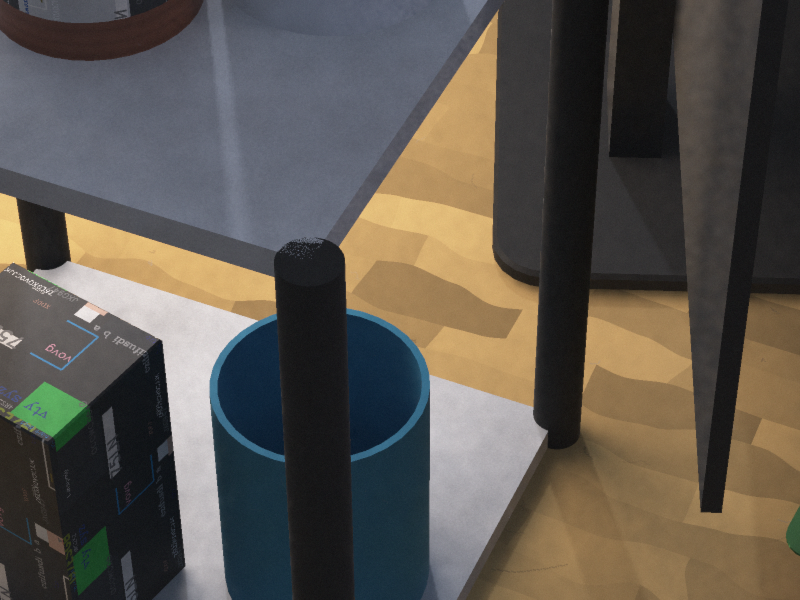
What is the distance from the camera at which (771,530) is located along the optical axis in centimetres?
102.5

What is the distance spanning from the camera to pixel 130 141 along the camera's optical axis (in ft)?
2.456

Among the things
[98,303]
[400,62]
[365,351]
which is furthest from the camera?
[98,303]

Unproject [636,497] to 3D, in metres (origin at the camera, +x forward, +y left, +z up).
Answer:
(1.038, -0.099, -0.083)

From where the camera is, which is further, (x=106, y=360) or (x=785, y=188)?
(x=785, y=188)

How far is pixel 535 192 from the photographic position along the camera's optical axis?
116.1 cm

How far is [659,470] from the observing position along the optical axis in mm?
1049

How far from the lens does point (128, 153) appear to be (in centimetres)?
74.4

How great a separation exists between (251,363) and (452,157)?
0.271 m

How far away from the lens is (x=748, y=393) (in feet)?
3.546

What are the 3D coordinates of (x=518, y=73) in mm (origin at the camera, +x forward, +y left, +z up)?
(1224, -59, 112)

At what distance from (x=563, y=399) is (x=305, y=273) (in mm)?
347

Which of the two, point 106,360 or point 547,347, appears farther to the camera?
point 547,347

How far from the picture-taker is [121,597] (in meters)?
0.963

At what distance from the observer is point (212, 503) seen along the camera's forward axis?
3.355ft

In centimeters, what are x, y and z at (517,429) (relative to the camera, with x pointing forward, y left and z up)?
(105.2, -5.0, -5.5)

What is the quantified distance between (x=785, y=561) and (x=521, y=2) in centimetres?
37.4

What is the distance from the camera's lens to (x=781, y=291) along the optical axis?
3.680 ft

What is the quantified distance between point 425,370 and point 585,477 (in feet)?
0.477

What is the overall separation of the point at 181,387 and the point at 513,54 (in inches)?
10.84

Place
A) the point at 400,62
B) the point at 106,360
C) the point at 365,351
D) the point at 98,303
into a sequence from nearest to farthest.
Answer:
the point at 400,62 < the point at 106,360 < the point at 365,351 < the point at 98,303

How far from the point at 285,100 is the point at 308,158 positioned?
28 millimetres

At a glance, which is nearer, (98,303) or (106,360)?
(106,360)
